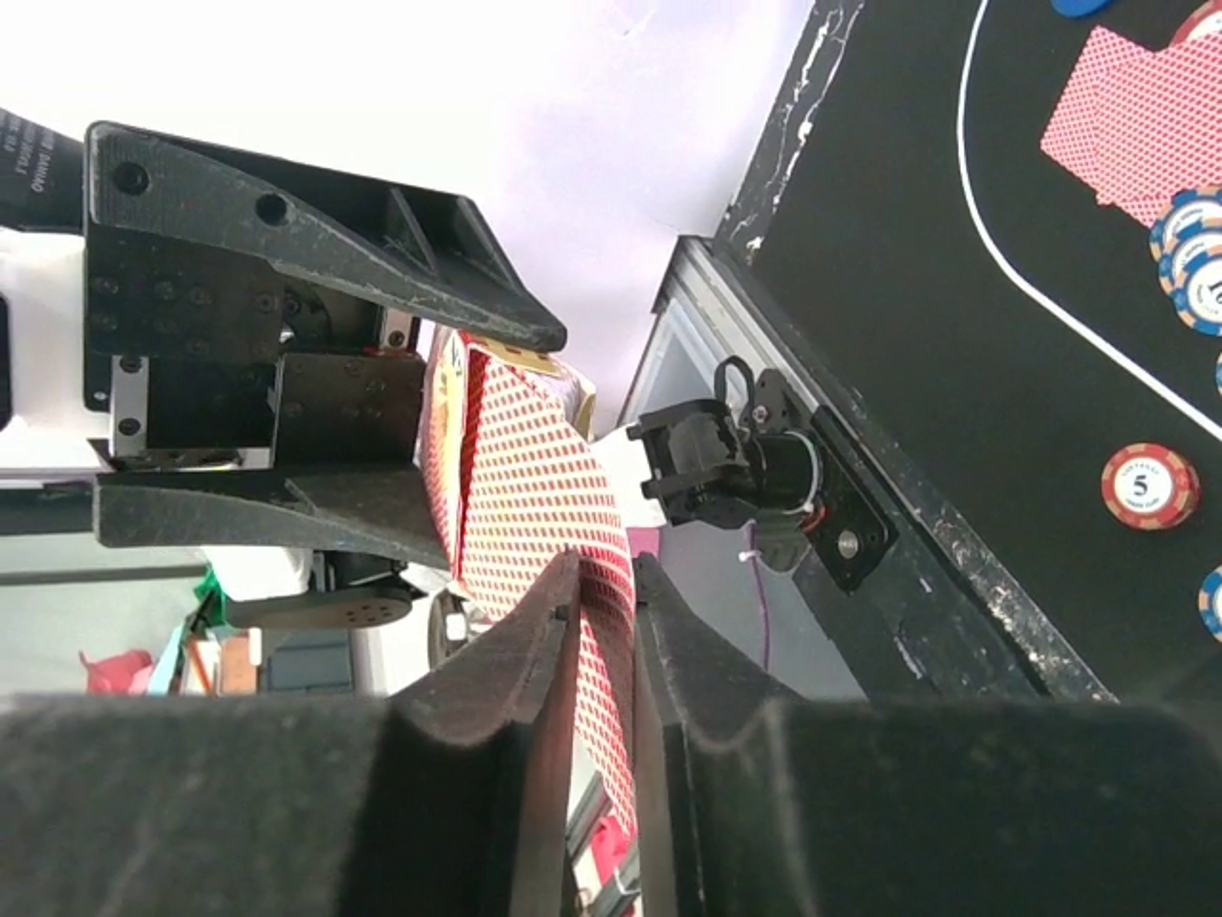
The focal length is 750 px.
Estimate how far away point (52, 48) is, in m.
0.519
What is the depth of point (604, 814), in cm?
95.7
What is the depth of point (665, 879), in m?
0.069
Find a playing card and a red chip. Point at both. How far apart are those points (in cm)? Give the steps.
Playing card: pixel (1159, 104), depth ≈ 34.9 cm
Red chip: pixel (1152, 488), depth ≈ 35.0 cm
Difference across the image ≈ 18.1 cm
Depth difference = 35.0 − 34.9 = 0.1 cm
Straight-line distance = √(difference across the image² + depth difference²) = √(18.1² + 0.1²) = 18.1 cm
